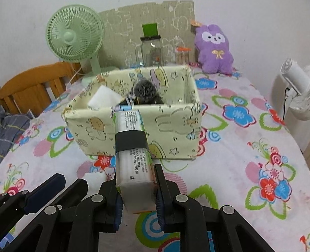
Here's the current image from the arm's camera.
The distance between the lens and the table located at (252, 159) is 213 millimetres.
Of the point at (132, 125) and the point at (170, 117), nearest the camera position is the point at (132, 125).
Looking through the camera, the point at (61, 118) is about 374 millimetres away.
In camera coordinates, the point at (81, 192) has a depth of 120 millimetres.
